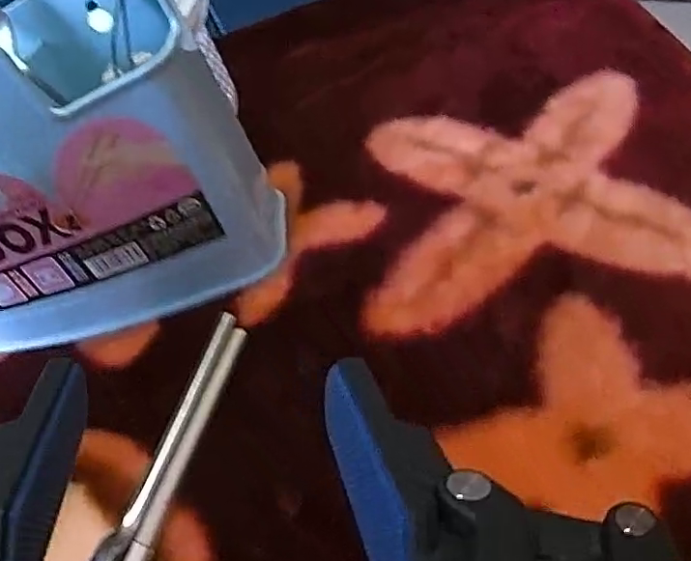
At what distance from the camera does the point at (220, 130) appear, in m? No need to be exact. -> 0.22
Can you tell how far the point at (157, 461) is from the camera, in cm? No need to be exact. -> 18
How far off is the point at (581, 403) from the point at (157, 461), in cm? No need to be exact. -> 13
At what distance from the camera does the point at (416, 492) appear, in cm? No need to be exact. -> 9
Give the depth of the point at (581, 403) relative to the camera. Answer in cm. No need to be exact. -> 16
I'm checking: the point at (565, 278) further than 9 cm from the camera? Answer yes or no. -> Yes.
